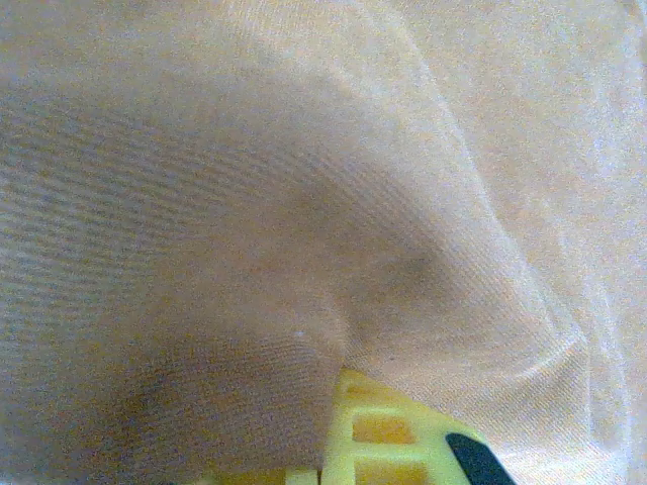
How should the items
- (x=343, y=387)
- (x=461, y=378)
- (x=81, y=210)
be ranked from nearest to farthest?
(x=81, y=210) → (x=343, y=387) → (x=461, y=378)

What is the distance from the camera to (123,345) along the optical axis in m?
0.065

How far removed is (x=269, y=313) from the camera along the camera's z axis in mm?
76

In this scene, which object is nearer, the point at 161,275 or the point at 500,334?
the point at 161,275

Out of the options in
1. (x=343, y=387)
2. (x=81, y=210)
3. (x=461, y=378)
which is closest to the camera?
(x=81, y=210)

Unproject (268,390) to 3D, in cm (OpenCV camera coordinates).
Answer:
(-0.8, 2.5, 6.9)

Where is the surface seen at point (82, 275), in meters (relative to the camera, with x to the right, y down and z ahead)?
(-0.035, 0.004, 0.059)

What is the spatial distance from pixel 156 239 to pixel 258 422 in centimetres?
3.4

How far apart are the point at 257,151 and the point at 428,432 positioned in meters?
0.055

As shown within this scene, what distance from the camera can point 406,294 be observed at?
9.2cm

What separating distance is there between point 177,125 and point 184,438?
0.162ft

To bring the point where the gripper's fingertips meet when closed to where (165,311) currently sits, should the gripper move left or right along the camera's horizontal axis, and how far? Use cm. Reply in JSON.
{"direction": "left", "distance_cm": 2.7}

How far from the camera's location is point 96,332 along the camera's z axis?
6.2 cm

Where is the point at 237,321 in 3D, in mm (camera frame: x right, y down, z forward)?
(-15, 14, 73)

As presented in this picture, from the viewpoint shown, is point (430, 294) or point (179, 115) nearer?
point (179, 115)

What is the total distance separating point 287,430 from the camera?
6.6 cm

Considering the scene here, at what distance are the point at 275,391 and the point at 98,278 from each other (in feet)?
0.113

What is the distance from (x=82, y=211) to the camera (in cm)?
5.7

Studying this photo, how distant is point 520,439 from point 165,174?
0.118m

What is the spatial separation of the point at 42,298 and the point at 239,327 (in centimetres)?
3.1

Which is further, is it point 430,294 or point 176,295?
point 430,294

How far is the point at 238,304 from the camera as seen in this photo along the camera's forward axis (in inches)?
2.90

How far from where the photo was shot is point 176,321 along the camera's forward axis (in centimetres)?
6.9

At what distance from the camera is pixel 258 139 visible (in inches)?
2.75

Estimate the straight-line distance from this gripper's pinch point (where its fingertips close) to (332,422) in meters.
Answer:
0.027

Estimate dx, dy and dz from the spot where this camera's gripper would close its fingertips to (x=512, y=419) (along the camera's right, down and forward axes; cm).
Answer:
(5.4, 1.5, 1.7)
